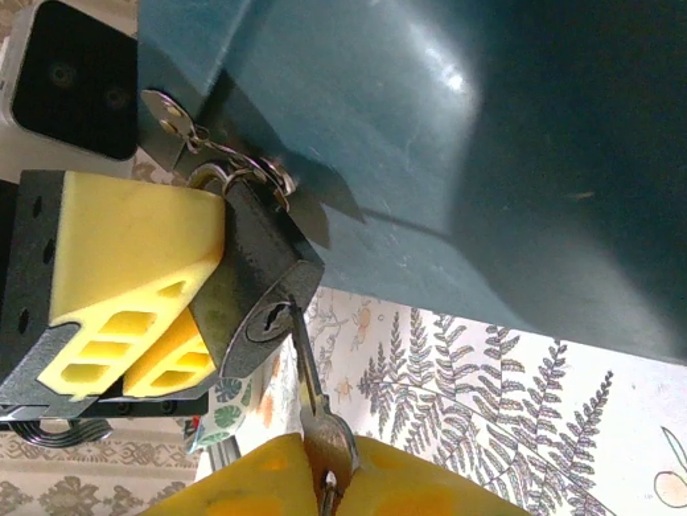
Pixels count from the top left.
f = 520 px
(1) Give me the range from the camera to the small dark-bodied padlock @ column 251, row 301. [centimetres]
Solution: 9.8 cm.
(2) Distance of the thin metal key @ column 312, row 389 from the lens? [centimetres]
Solution: 9.0 cm.
(3) How much farther from the viewer is pixel column 604, row 515 than pixel column 233, row 287? [centimetres]
Solution: 3.3 cm.
(4) depth from camera for pixel column 202, row 508
[centimetres]
Solution: 6.6 cm.
(5) Distance from camera: which is greater, pixel column 250, row 119 or pixel column 193, row 173?
Solution: Pixel column 193, row 173.
